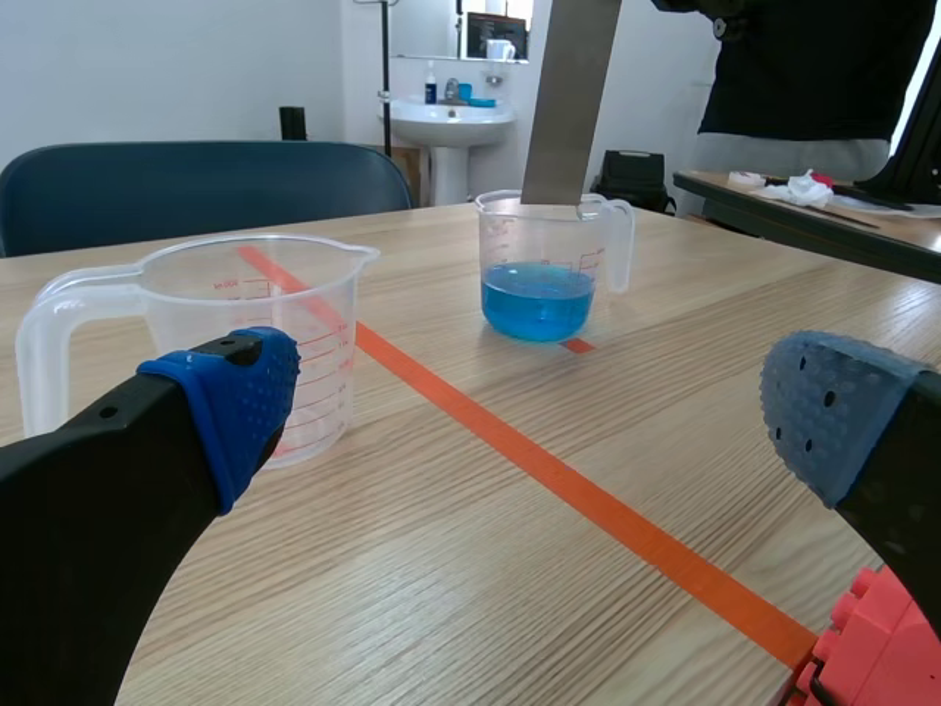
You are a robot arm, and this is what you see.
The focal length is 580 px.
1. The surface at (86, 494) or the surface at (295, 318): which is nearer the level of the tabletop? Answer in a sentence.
It's the surface at (295, 318).
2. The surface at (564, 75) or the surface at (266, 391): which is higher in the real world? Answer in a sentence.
It's the surface at (564, 75).
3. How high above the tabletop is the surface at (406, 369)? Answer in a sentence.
Its height is 0 mm.
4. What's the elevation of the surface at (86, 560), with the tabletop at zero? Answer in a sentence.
Its height is 112 mm.
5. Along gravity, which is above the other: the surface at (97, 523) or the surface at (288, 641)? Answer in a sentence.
It's the surface at (97, 523).
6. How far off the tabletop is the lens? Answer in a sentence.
It's 164 mm up.
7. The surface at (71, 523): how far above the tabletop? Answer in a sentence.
It's 117 mm up.
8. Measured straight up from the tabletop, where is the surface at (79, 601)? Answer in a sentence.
It's 108 mm up.
